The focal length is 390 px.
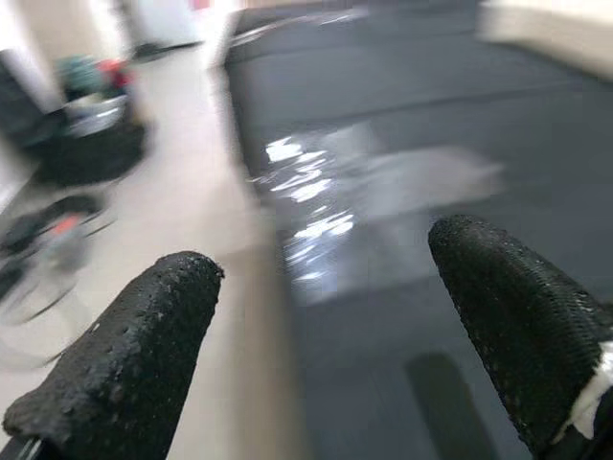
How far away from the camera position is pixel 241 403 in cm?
89.2

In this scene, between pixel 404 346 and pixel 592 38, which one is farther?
pixel 592 38

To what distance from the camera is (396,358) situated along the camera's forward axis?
136mm

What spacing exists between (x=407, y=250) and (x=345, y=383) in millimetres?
72

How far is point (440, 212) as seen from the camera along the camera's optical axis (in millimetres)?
200

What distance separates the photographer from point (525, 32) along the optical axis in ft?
1.324

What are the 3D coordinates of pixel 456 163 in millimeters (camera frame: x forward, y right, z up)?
(237, 86, 42)

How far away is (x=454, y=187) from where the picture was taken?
216 millimetres

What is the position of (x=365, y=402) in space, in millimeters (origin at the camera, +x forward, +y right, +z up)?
(125, 16, -54)

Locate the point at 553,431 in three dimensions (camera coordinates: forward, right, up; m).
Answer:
(0.062, 0.037, -0.031)

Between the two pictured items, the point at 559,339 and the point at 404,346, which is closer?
the point at 559,339

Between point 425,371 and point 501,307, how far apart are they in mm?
66

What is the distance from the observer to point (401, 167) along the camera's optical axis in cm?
23.8

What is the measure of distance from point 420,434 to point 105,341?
93mm

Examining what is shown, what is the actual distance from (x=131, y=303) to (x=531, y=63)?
420 mm

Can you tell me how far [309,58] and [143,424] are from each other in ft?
1.441

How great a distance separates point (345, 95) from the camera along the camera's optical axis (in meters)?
0.342

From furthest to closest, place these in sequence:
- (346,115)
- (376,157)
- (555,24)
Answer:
(555,24) > (346,115) > (376,157)

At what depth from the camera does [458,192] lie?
212 millimetres

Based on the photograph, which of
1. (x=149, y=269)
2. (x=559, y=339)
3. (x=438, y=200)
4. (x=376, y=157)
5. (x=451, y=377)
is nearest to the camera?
(x=559, y=339)

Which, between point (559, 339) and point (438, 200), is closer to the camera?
point (559, 339)

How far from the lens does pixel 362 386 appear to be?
129 mm

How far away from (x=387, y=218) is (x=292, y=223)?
0.049 meters
